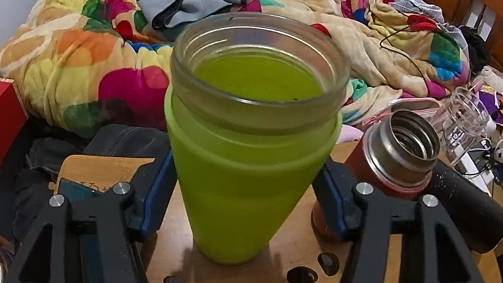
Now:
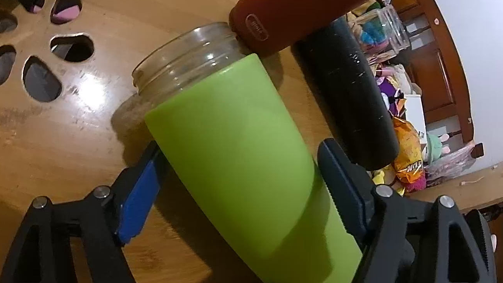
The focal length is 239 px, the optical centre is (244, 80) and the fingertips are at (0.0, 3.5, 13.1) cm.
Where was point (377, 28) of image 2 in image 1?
[452, 125]
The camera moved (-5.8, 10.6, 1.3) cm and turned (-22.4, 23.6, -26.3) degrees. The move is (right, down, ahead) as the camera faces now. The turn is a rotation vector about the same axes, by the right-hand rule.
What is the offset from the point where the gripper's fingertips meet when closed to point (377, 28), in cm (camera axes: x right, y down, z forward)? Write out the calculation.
In image 1: (452, 125)
Lens distortion: too large to triangulate
Depth: about 25.9 cm
Right of the camera: about 16.6 cm
Down from the camera: about -6.5 cm
Offset = (right, down, depth) - fingertips = (16.6, -6.5, 25.9) - (0.0, 3.5, 13.1) = (16.6, -10.0, 12.8) cm
Between the fingers? no
